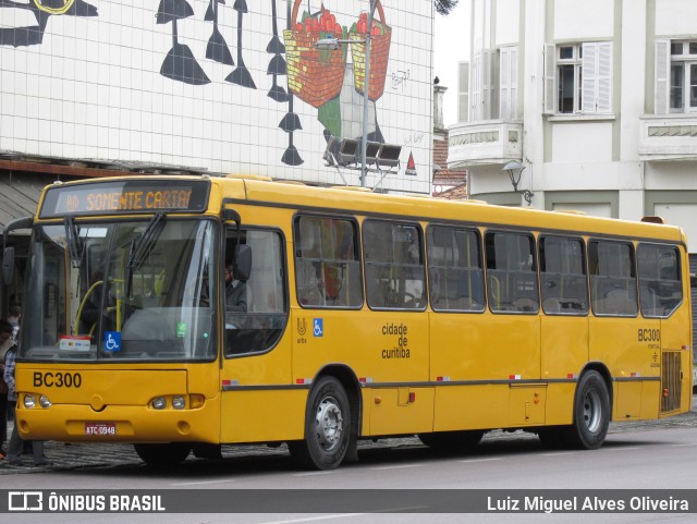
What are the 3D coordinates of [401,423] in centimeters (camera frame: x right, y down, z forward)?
(60, 182, 1811)

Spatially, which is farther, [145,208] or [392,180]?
[392,180]

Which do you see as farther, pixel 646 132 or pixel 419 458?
pixel 646 132

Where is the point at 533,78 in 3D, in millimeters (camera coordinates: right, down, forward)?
(4655, -4614, 40406)

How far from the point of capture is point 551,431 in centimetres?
2191

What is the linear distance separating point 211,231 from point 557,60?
2583 centimetres

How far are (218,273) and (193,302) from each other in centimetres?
37

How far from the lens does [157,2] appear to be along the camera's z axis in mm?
26062

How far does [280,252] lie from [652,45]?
2486cm

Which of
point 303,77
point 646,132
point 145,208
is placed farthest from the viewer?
point 646,132

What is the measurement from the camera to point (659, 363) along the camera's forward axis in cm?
2328

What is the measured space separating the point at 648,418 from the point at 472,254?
4.92 m

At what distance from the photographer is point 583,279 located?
71.2 ft

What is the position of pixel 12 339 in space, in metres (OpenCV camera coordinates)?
(-4.03, 0.93, 19.20)

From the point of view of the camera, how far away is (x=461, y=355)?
63.1 ft

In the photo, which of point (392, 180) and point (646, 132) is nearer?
point (392, 180)

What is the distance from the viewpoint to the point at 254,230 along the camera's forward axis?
16.2 metres

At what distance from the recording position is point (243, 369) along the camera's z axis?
15758 mm

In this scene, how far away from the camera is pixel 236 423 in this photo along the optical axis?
617 inches

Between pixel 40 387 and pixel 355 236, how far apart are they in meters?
3.85

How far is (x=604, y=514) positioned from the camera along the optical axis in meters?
12.8

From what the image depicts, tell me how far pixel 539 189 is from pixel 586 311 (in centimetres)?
1886

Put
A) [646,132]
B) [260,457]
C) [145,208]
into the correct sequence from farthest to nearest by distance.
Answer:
[646,132] → [260,457] → [145,208]
